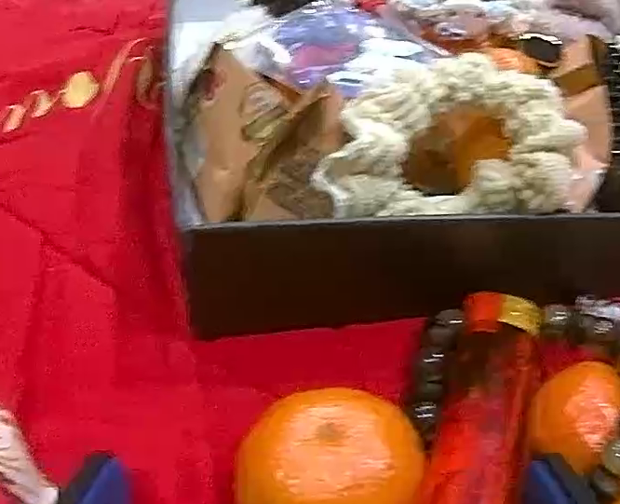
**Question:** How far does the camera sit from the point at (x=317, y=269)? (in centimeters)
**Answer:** 13.8cm

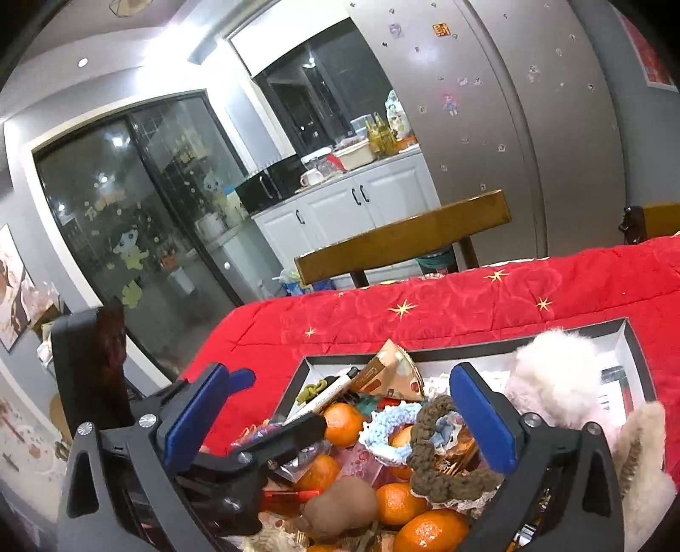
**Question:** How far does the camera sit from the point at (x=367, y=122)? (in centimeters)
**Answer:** 129.1cm

